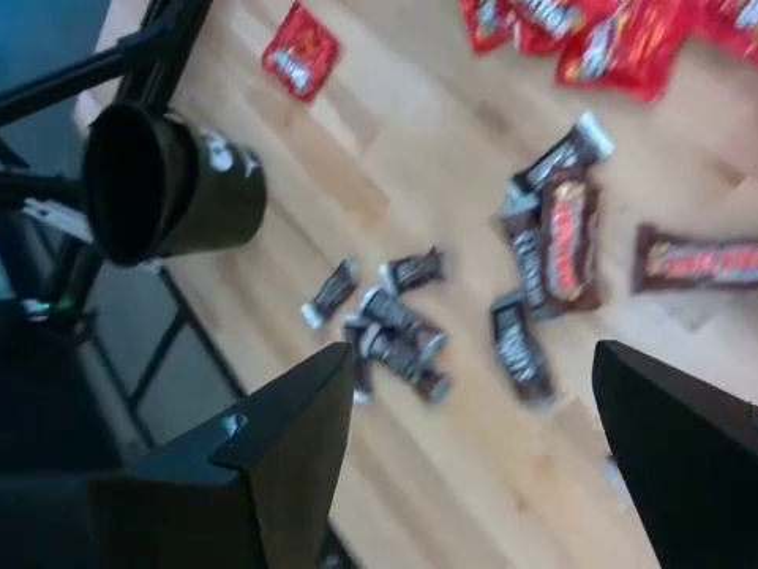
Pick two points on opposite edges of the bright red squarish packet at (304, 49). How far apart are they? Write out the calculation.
Physical size ≈ 6.8 cm
Opposite edges: (278, 79), (324, 27)
Apparent size = √((324 − 278)² + (79 − 27)²) = 69 px
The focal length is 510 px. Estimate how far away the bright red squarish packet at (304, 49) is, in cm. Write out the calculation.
Depth = focal length × physical size ÷ apparent size = 510 × 6.8 ÷ 69 = 50.3 cm
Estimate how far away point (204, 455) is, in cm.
6.1
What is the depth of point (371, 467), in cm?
46.0
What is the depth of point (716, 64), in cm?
30.1
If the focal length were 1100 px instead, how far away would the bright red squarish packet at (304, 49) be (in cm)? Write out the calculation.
Depth = focal length × physical size ÷ apparent size = 1100 × 6.8 ÷ 69 = 108.4 cm
